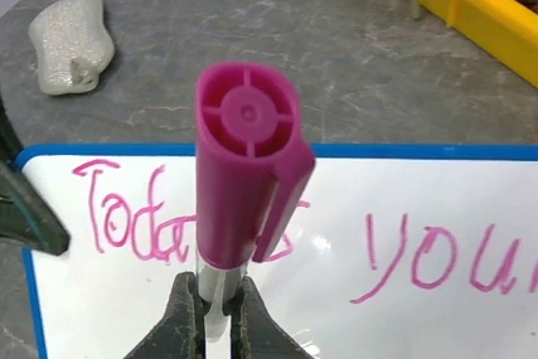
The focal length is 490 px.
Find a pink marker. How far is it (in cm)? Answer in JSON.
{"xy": [256, 163], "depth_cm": 5.5}
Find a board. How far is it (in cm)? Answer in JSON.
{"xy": [426, 261], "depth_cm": 20.5}
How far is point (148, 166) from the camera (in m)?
0.234
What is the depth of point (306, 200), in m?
0.214
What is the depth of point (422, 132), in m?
0.375
